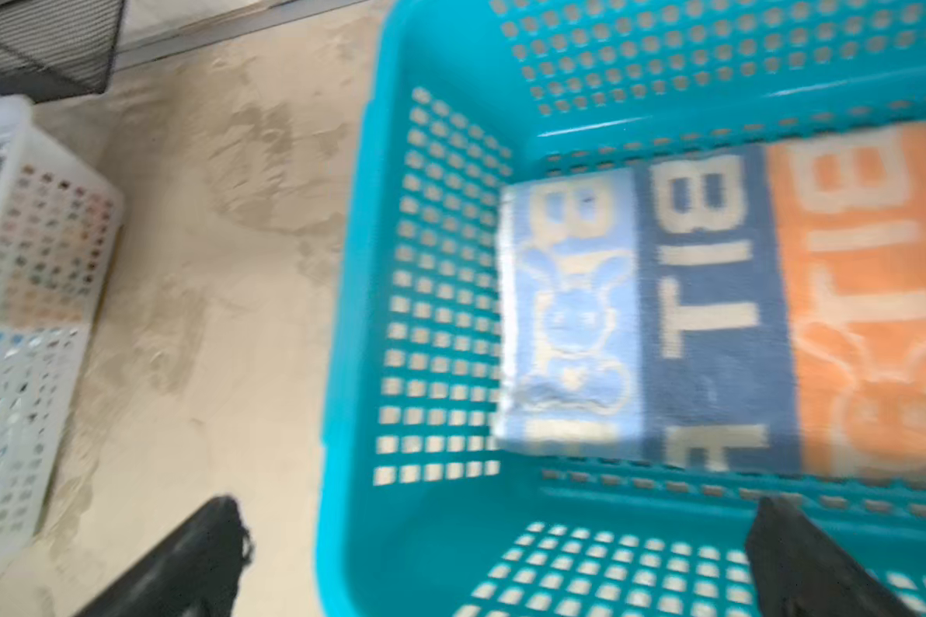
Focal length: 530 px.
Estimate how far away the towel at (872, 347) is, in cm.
19.8
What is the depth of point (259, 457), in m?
0.344
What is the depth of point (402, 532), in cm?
20.8
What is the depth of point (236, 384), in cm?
36.9
